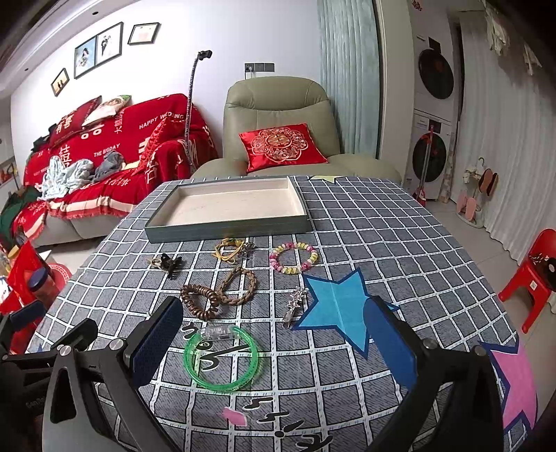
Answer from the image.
### Say whether the point at (345,204) sits closer to the lens than the point at (352,405) does. Reply YES or NO.
NO

### For this image, determine the depth of the point at (395,141).
1139 millimetres

### Give the 3D distance separating the point at (395,141) and the point at (414,143).
490 millimetres

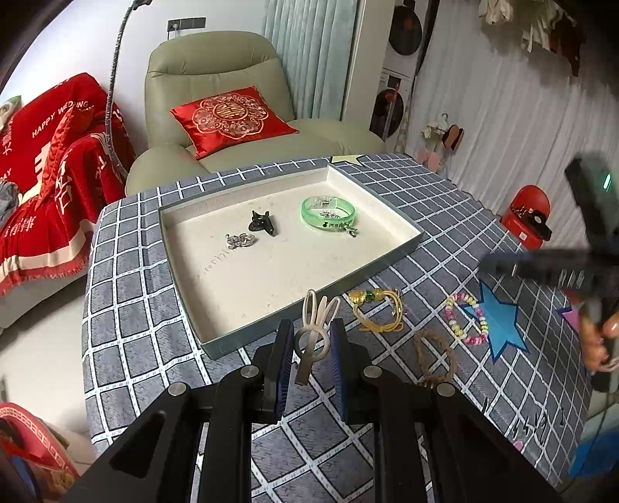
### Say whether the point at (404,308) sits closer to the lens than the point at (188,319) does. Reply YES or NO.
NO

### For this image, determine the depth of the point at (264,388).
71 millimetres

### Give the 3D distance separating the point at (507,192) and the point at (293,445).
2500 millimetres

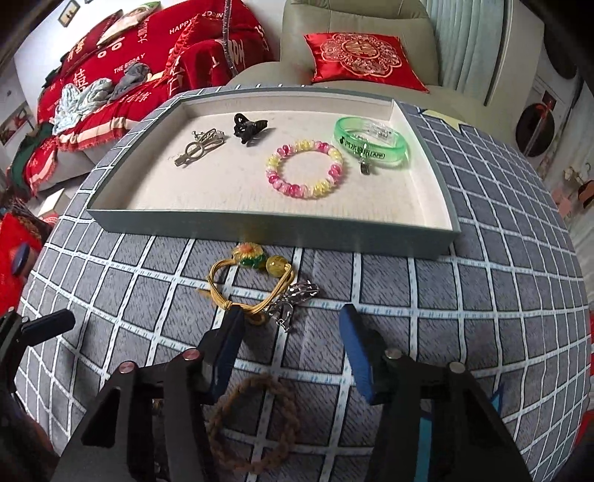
### Say whether the point at (133,145) sits closer to the lens than the point at (400,265) does. Reply YES or NO.
NO

### For this image, determine the depth of the point at (206,231).
145 millimetres

### Give the 3D distance separating the point at (276,175) and the point at (133,145).
170 millimetres

